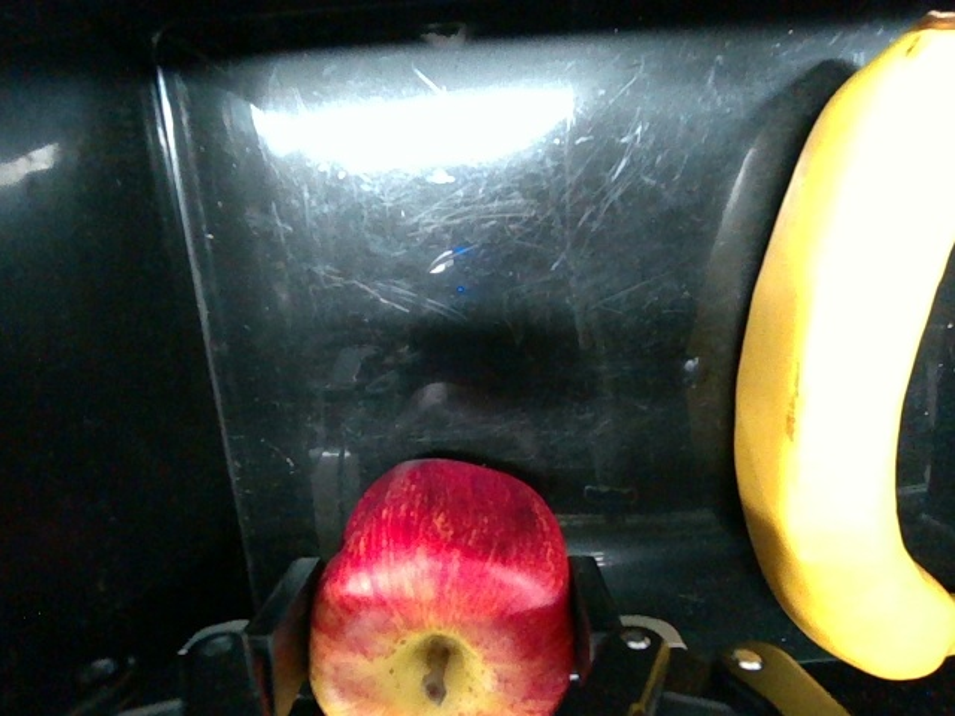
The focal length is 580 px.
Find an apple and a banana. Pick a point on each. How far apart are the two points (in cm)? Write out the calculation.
Apple: pixel (442, 607), depth ≈ 12.6 cm
Banana: pixel (863, 231), depth ≈ 13.5 cm
Gap in the image plane ≈ 13.0 cm
Depth gap = 13.5 - 12.6 = 0.9 cm
Straight-line distance = sqrt(gap in the image plane^2 + depth gap^2) = sqrt(13.0^2 + 0.9^2) = 13.0 cm
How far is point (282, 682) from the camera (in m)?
0.127
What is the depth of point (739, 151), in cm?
16.4
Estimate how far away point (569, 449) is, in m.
0.183
